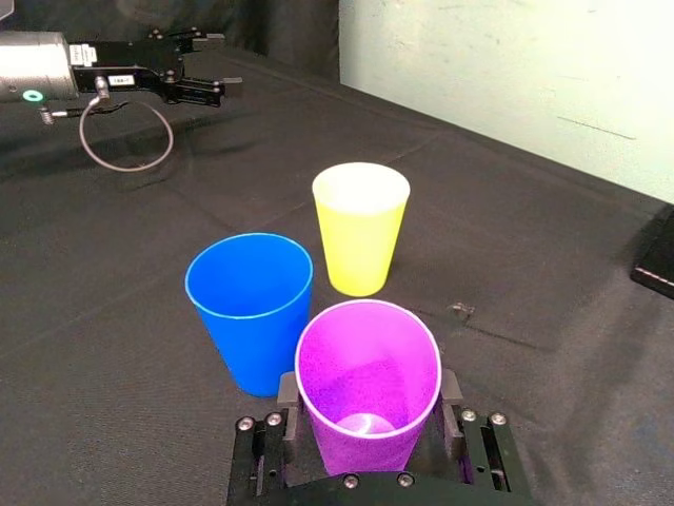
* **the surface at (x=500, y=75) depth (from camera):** 74.2 cm
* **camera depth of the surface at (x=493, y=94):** 76.8 cm
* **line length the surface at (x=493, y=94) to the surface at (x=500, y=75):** 3.6 cm
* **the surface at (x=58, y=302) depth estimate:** 30.4 cm
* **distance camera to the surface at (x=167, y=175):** 44.5 cm
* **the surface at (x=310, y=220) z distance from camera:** 38.4 cm
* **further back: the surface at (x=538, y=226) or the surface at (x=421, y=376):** the surface at (x=538, y=226)
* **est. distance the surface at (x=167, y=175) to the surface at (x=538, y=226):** 37.8 cm
